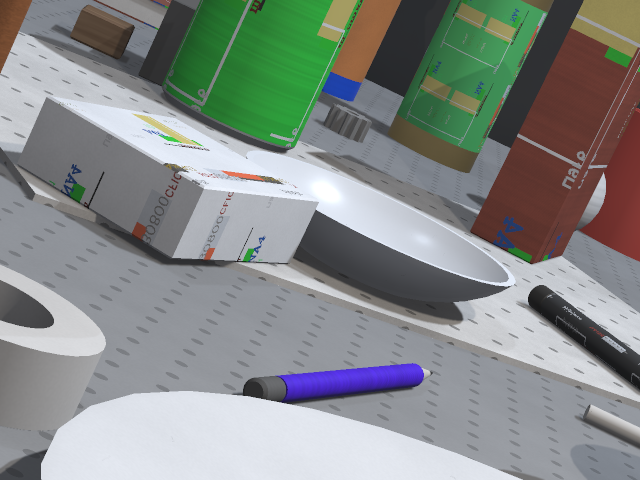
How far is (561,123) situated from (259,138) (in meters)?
0.158

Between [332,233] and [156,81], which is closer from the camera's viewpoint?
[332,233]

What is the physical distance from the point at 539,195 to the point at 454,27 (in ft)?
0.915

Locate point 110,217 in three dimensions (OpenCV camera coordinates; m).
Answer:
(-0.070, -0.008, 0.634)

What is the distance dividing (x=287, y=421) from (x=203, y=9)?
49.8 centimetres

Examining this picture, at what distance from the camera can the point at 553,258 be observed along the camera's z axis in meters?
1.033

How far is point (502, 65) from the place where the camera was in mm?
1223

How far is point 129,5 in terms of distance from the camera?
4.007 ft

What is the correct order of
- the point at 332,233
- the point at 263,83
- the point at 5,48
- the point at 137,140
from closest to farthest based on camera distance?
the point at 5,48
the point at 137,140
the point at 332,233
the point at 263,83

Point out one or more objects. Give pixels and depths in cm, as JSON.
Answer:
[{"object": "block", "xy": [102, 31], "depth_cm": 101.3}, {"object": "gear", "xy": [347, 123], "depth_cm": 113.9}]

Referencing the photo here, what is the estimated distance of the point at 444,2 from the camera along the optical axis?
1.535 metres

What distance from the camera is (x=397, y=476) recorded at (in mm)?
468

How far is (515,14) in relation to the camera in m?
1.213

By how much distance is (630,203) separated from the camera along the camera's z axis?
1.212 metres

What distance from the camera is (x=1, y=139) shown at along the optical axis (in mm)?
681

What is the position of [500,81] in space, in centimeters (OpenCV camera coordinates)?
(11.7, -10.3, 122.7)

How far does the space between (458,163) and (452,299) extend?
51.6 cm

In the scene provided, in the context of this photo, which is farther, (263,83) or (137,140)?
(263,83)
